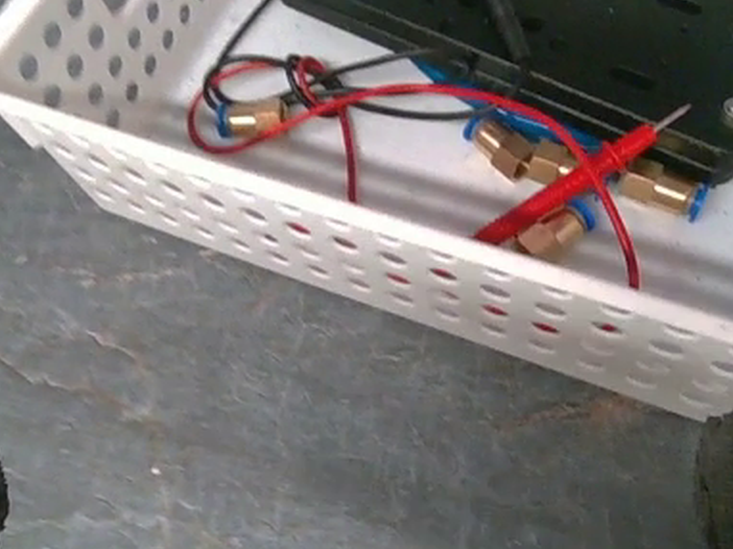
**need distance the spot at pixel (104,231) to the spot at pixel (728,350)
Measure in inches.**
8.6 inches

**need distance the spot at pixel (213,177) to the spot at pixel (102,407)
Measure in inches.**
4.2 inches

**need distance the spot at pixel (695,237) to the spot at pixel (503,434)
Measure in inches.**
3.8 inches

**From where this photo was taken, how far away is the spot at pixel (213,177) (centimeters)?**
19.6 centimeters

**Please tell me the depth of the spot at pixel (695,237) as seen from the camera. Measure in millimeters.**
260 millimeters

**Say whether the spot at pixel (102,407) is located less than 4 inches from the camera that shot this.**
nope

